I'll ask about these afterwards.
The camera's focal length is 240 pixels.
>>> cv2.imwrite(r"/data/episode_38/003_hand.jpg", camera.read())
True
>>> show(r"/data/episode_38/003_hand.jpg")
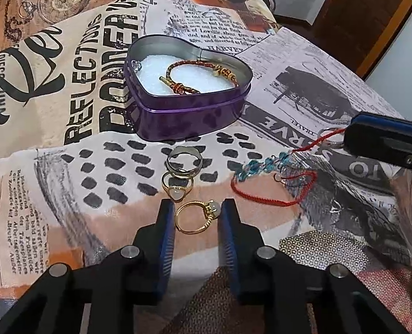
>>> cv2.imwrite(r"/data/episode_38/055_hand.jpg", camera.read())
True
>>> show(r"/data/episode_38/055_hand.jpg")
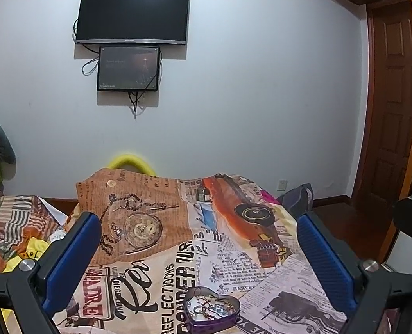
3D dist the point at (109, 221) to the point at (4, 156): 1242 millimeters
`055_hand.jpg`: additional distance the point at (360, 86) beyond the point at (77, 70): 562 millimeters
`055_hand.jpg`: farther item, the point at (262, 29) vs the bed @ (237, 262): the point at (262, 29)
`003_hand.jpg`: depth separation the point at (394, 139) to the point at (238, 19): 216 millimeters
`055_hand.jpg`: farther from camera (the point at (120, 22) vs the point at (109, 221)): the point at (120, 22)
